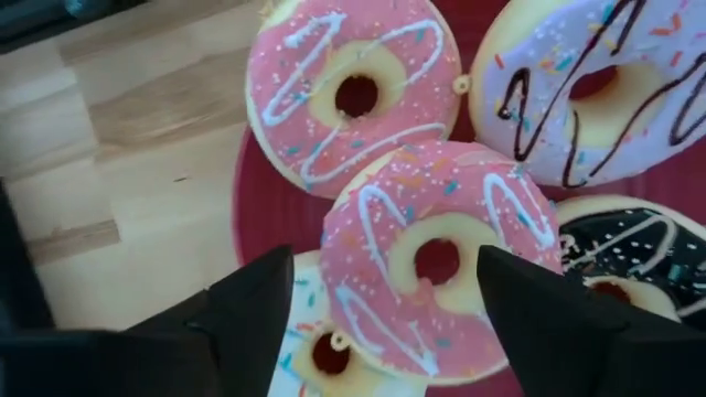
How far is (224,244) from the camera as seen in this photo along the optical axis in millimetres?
180

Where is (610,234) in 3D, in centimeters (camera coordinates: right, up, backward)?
(9.1, -1.1, -12.6)

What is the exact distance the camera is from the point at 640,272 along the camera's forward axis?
126 millimetres

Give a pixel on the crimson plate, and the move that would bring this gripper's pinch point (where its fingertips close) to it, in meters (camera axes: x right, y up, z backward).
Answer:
[265,199], offset (-0.051, 0.020, -0.049)

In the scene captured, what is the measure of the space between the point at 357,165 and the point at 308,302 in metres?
0.056

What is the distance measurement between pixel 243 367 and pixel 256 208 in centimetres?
9.4

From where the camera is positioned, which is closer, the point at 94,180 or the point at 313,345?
the point at 313,345

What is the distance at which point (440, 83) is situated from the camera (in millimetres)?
123

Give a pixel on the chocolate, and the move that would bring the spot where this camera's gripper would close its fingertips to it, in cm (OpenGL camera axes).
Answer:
(618, 259), offset (8.3, -0.1, -1.7)

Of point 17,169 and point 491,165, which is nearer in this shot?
point 491,165

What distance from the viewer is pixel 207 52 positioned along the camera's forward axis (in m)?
0.167

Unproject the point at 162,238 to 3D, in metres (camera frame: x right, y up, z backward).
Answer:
(-0.099, -0.019, -0.183)

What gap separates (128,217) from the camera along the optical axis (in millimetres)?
183

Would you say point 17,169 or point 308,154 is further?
point 17,169

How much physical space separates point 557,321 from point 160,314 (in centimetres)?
7.6

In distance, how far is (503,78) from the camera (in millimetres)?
111

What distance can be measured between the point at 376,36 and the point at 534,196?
0.071 m

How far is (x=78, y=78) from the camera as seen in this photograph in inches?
6.89

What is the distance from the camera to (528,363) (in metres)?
0.081
